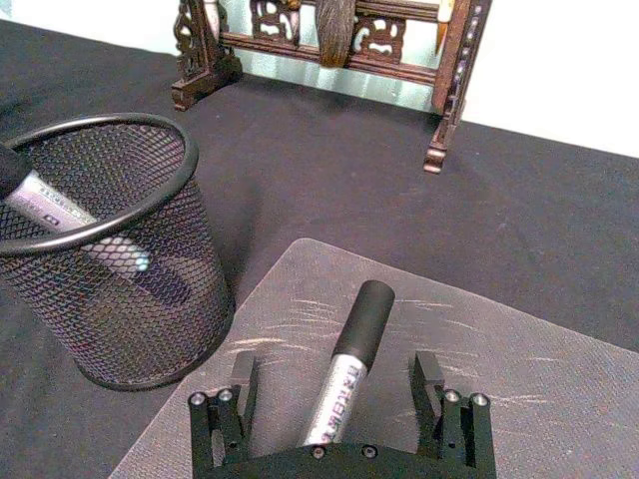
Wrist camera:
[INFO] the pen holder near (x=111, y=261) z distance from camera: 131 mm
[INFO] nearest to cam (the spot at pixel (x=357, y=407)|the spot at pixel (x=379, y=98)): The spot at pixel (x=357, y=407)
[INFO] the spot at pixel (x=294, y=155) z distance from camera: 329 mm
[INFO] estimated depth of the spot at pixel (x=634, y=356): 195 mm
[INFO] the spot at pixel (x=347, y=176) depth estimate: 307 mm
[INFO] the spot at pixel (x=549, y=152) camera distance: 334 mm
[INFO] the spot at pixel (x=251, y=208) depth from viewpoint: 279 mm
